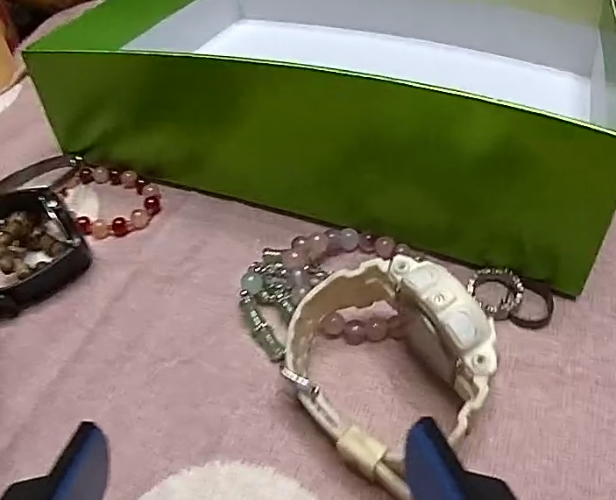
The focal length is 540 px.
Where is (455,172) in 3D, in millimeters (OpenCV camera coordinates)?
(51, -27, 183)

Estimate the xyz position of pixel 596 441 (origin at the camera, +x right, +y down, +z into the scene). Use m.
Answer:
(0.097, 0.061, 0.153)

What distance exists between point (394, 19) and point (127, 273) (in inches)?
10.25

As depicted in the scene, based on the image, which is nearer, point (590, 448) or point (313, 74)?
point (590, 448)

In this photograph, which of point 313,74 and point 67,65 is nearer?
point 313,74

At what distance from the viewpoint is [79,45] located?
272 millimetres

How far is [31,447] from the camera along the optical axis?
16.4 cm

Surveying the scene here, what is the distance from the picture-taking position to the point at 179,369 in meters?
0.18

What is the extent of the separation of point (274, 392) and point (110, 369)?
63 mm

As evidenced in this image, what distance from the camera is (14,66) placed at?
39.3 centimetres

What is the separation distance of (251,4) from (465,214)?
0.29 metres

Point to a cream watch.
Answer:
[417,327]

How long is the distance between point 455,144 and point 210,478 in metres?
0.13

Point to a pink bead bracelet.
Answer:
(345,247)

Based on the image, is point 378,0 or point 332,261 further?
point 378,0

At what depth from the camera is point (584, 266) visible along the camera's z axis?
18.2cm

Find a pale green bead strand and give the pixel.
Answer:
(266, 299)

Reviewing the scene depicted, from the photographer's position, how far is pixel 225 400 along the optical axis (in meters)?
0.17

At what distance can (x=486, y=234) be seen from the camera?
195 mm

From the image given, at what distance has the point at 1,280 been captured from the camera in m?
0.22
